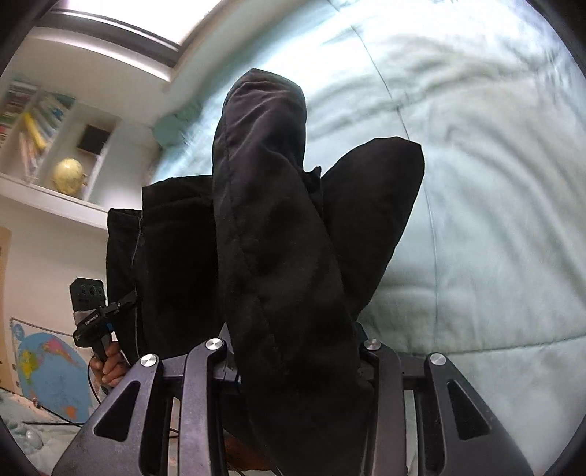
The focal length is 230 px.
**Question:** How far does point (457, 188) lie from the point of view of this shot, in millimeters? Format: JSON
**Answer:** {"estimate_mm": 188}

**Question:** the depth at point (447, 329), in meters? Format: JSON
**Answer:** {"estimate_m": 0.165}

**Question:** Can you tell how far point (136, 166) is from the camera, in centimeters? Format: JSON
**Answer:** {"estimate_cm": 114.4}

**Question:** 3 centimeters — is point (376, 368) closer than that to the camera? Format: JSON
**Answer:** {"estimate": false}

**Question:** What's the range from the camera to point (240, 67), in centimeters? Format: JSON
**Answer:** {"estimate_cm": 63.9}

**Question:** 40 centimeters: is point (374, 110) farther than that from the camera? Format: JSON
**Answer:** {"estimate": false}

